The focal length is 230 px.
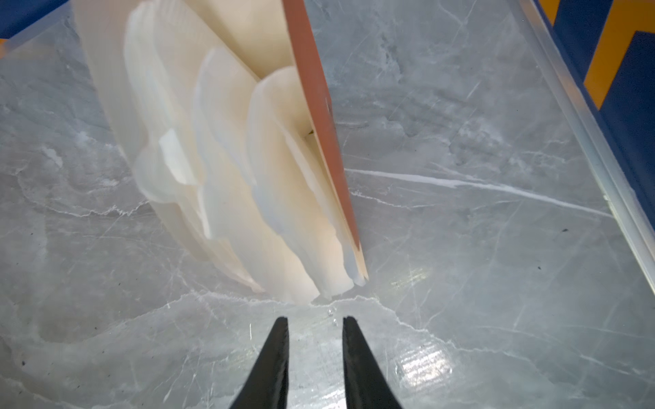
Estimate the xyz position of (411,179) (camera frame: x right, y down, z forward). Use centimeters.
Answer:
(7.0, -1.3, 17.5)

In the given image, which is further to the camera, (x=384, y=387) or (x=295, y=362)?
(x=295, y=362)

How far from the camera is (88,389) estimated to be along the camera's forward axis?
192mm

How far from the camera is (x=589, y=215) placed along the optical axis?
16.5 cm

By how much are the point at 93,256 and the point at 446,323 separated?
289 millimetres

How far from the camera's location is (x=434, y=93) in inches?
6.89

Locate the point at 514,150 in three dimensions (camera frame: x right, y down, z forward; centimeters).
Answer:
(14.4, -3.3, 17.0)

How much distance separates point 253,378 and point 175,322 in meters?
0.16

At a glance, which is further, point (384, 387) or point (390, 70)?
point (390, 70)

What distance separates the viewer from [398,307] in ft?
0.57

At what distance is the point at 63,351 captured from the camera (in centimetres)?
19.4

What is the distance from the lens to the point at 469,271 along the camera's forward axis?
0.17 metres

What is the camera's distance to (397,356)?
0.17 m

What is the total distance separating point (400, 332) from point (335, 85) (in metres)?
0.18

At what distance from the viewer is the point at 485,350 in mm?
168

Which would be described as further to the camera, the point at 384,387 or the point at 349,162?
the point at 349,162

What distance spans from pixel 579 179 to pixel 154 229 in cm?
32.8

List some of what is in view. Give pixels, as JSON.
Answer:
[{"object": "white coffee filters", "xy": [230, 159]}]
